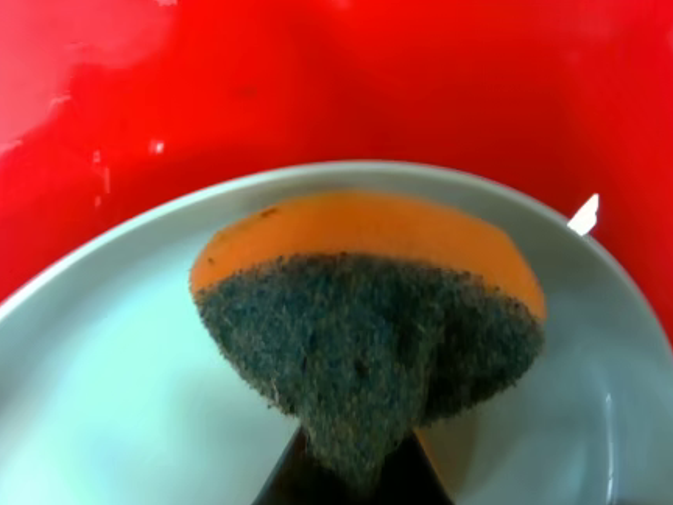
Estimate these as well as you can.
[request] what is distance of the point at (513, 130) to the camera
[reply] 4.9 inches
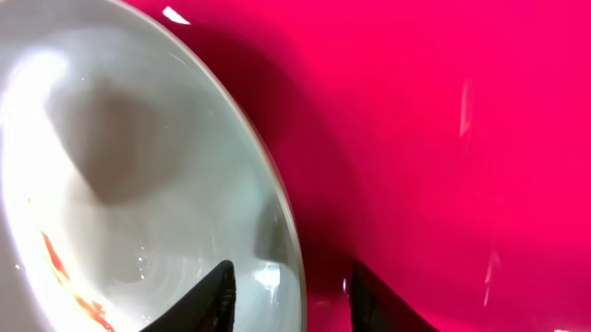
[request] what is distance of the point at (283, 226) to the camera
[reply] 3.8 inches
